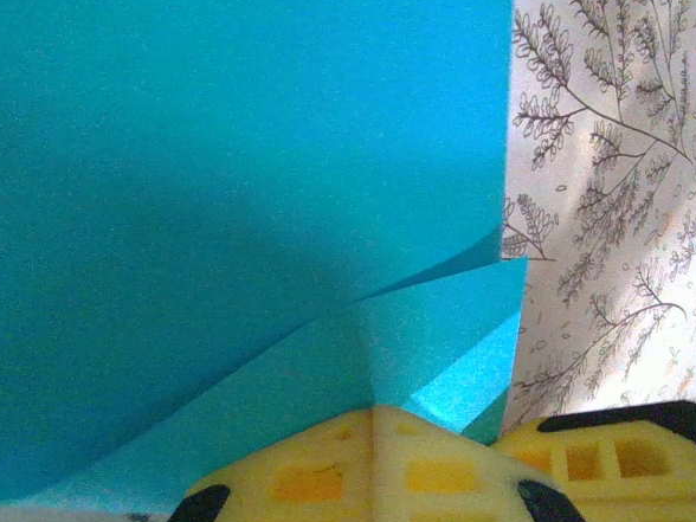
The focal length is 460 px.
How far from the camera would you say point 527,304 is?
0.120 m

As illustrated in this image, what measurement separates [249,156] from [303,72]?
0.047 feet

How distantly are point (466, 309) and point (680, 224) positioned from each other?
0.432 feet

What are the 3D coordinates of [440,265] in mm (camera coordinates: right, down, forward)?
(19, 1, 92)

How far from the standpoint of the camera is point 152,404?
0.064 m

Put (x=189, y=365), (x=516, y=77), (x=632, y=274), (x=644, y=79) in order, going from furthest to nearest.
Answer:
(x=632, y=274) → (x=644, y=79) → (x=516, y=77) → (x=189, y=365)

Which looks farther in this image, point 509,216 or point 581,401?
point 581,401

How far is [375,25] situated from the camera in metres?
0.070

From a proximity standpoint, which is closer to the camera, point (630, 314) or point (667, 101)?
point (667, 101)

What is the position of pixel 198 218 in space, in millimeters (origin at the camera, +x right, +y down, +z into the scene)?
(-20, -6, 61)

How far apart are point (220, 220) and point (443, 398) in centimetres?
6.6

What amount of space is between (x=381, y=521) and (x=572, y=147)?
0.326ft

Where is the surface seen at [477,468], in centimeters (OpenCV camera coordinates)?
(1.9, 3.1, 6.7)

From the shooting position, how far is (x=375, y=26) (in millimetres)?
70

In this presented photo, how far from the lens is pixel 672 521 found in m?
0.085

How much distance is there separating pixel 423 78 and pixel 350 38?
0.054ft

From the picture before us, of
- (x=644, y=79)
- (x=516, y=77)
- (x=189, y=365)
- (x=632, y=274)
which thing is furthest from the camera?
(x=632, y=274)

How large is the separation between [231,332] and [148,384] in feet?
0.042

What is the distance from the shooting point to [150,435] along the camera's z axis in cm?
6.5

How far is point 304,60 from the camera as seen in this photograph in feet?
0.213

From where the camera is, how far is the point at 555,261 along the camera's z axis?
12.4cm

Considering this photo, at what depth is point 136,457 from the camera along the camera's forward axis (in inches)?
2.56

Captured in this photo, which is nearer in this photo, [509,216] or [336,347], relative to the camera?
[336,347]
